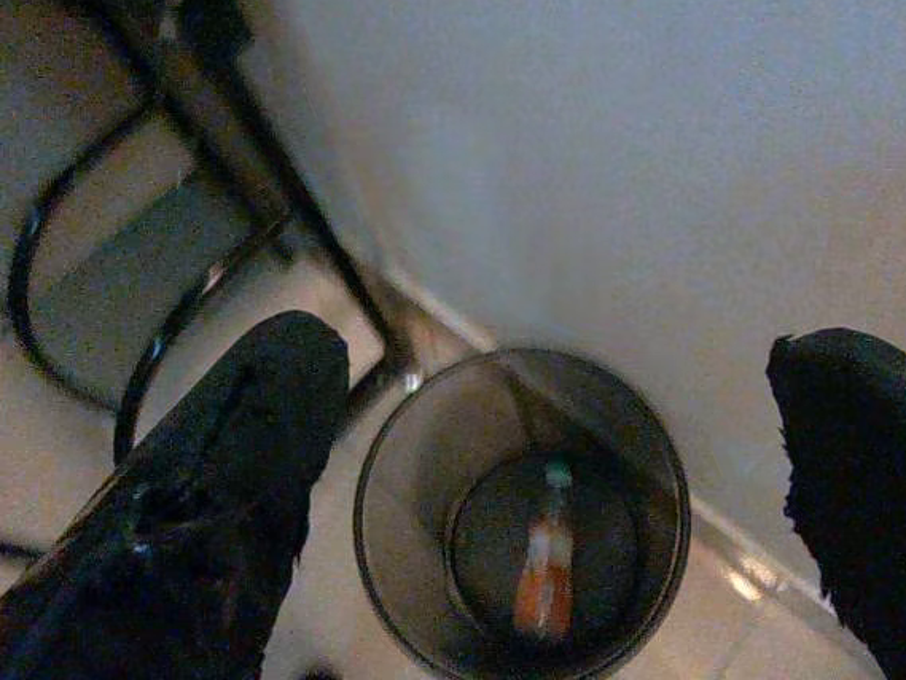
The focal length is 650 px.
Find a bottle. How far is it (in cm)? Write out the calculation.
Location: (543, 607)
Edge pixels: (540, 639), (555, 461)
Size in the image = sqrt((555 - 540)^2 + (639 - 461)^2) = 179 px
True size ≈ 16.6 cm
Distance = focal length * true size / size in the image = 650 * 16.6 / 179 = 60.3 cm
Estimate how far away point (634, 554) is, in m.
0.619
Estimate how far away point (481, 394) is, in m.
0.596
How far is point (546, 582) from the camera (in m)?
0.619
